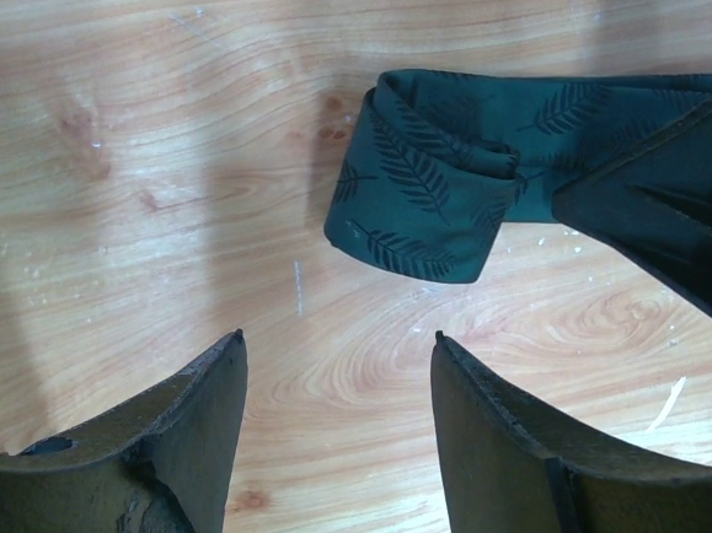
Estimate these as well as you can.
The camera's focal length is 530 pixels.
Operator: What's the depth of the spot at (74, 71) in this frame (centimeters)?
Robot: 18.3 cm
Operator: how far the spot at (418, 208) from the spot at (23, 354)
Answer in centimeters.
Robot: 16.4 cm
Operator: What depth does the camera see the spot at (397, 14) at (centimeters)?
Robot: 19.7 cm
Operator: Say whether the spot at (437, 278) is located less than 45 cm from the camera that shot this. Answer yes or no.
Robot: Yes
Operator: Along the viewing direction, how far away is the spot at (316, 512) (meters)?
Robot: 0.248 m
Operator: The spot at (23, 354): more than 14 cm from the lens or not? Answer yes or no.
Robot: Yes
